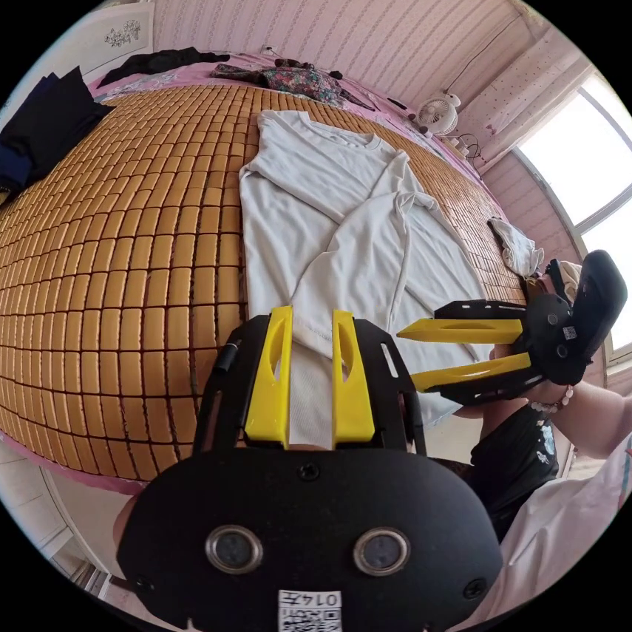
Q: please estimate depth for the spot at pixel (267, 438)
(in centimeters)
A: 6.1 cm
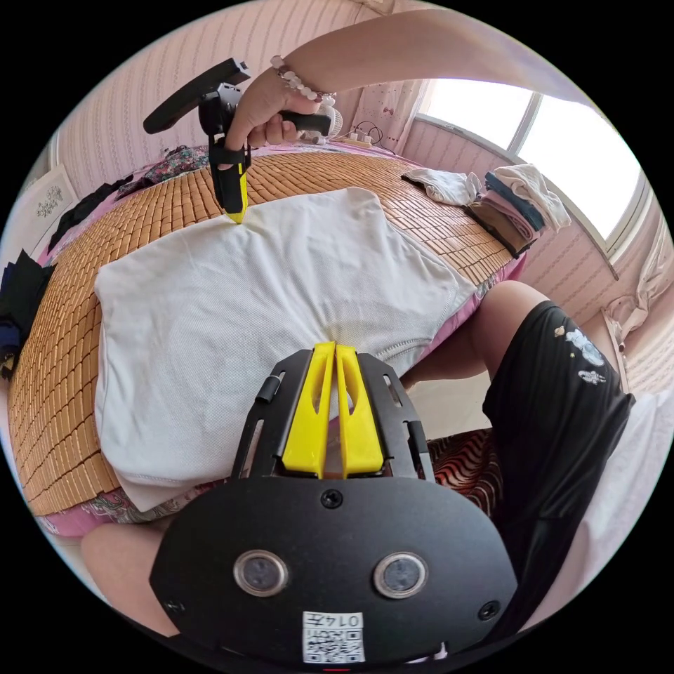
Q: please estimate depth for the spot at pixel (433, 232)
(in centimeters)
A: 32.7 cm
